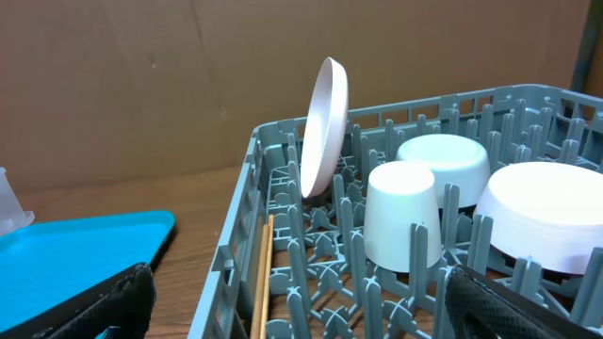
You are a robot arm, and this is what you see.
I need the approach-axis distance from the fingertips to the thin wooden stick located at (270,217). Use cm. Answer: 27.2 cm more.
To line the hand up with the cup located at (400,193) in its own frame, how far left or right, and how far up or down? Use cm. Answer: Move 8.3 cm to the right and 5.3 cm down.
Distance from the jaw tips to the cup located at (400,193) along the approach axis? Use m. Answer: 0.150 m or so.
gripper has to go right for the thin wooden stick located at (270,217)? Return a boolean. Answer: false
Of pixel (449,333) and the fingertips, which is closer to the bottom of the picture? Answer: Pixel (449,333) is closer to the bottom edge than the fingertips.
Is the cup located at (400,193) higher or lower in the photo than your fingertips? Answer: In the photo, the cup located at (400,193) appears higher than the fingertips.
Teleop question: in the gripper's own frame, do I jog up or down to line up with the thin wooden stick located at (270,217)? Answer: Shift down.
